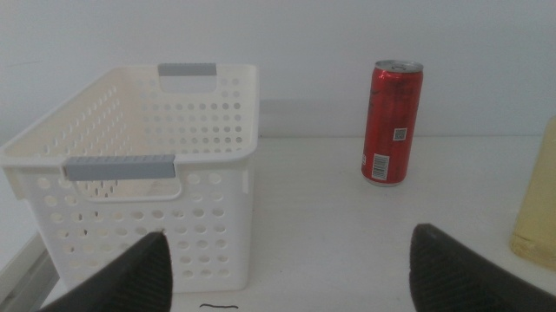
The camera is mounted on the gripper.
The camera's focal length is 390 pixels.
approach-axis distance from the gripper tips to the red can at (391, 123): 12.7 inches
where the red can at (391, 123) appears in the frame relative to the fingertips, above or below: Above
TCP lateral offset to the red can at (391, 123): Right 4.9 inches
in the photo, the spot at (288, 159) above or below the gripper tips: Above
